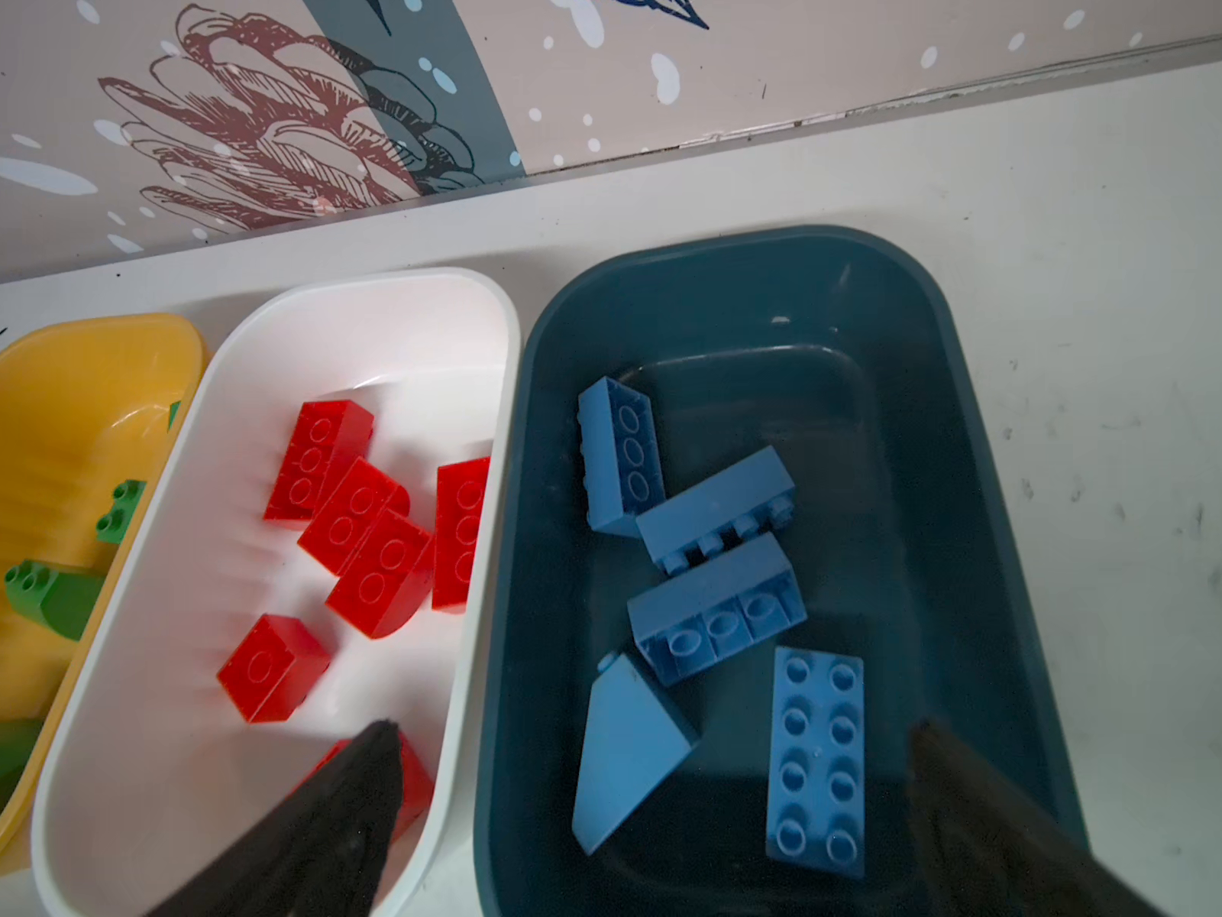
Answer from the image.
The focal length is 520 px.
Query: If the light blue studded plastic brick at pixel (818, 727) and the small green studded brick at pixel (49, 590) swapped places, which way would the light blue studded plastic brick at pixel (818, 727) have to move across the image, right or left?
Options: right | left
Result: left
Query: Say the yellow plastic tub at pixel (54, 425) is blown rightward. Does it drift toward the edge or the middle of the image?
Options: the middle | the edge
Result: the middle
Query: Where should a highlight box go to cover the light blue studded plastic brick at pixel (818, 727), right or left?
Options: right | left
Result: right
